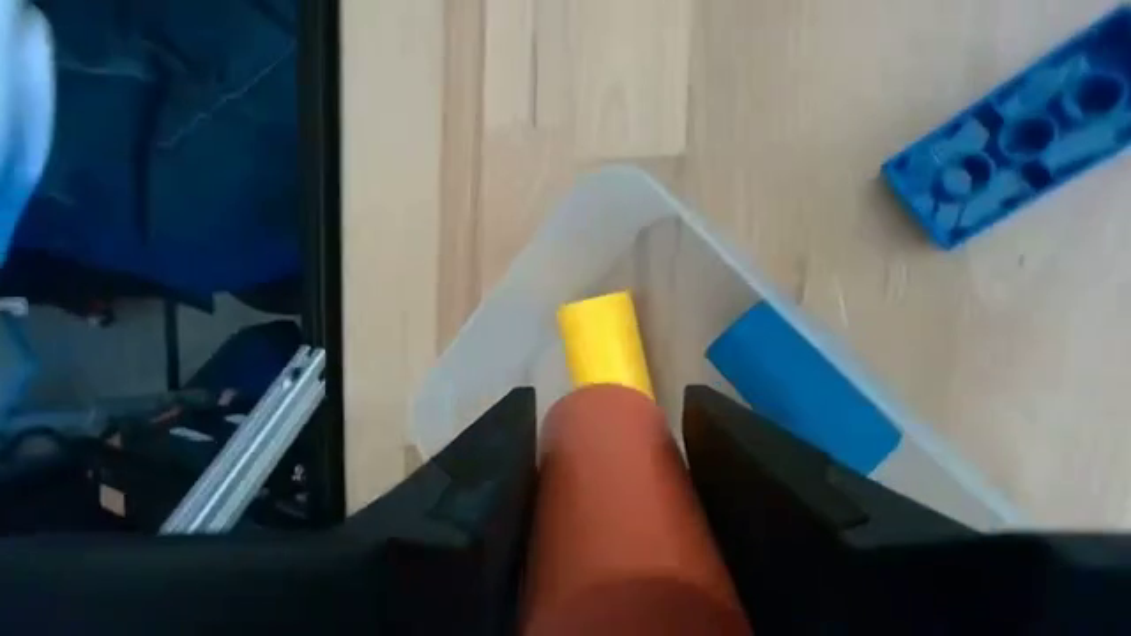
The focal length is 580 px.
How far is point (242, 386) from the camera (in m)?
0.37
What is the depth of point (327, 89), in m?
0.30
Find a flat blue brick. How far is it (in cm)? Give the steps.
Position in the image: (1024, 143)
Opposite edges: (1001, 85), (1064, 183)
Span in the image = √((1064 − 1001)² + (183 − 85)²) = 117 px
Physical span ≈ 3.1 cm
Distance from the camera = focal length × physical span / span in the image = 580 × 3.1 / 117 = 15.4 cm
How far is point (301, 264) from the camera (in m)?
0.32
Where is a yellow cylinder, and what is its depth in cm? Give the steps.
Position in the image: (603, 340)
Opposite edges: (566, 359), (642, 343)
Span in the image = √((642 − 566)² + (359 − 343)²) = 78 px
Physical span ≈ 2.9 cm
Distance from the camera = focal length × physical span / span in the image = 580 × 2.9 / 78 = 21.6 cm
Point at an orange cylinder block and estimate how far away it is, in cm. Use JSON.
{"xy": [617, 513], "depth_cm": 7.3}
